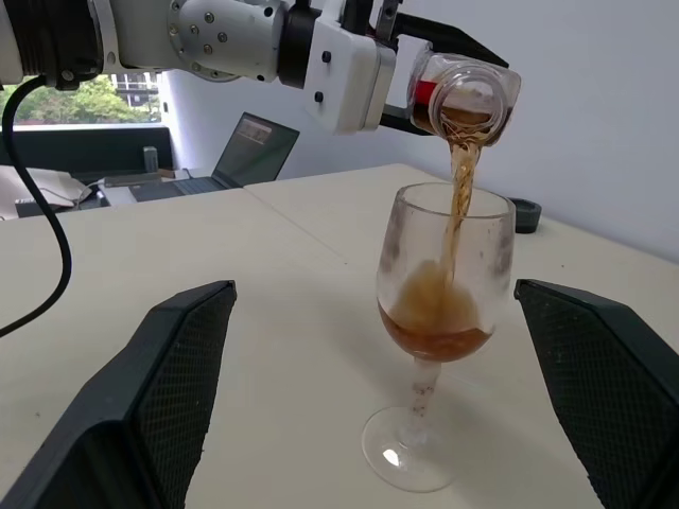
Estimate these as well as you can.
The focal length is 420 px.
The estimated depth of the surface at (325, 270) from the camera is 19 in.
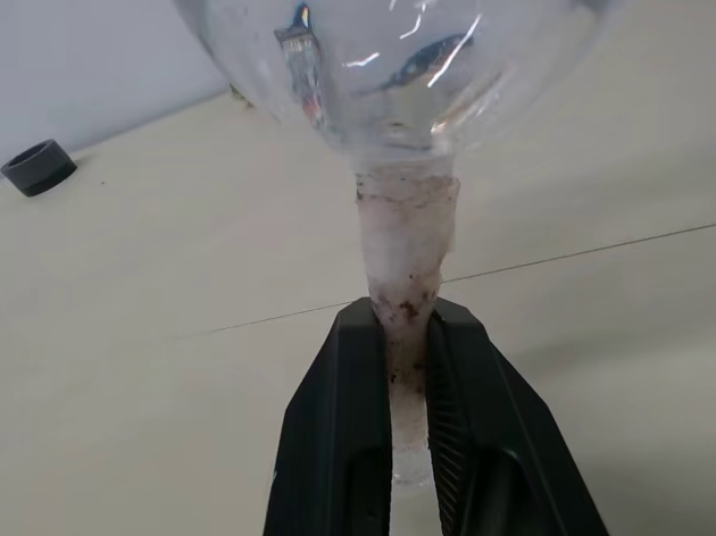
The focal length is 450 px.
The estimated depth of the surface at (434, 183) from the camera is 3 in.
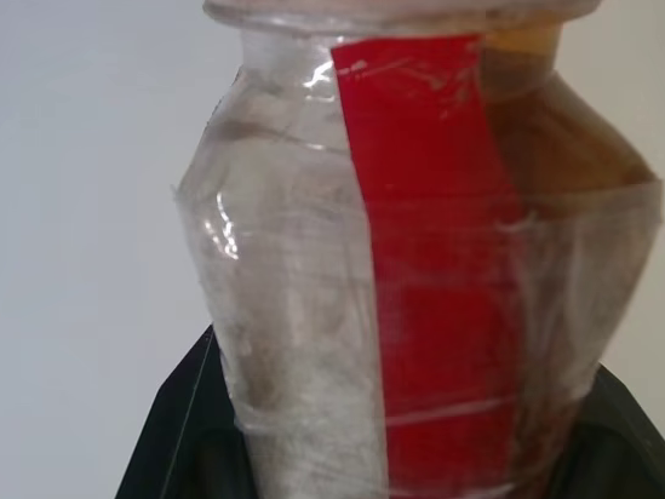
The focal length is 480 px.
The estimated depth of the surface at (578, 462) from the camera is 3 in.
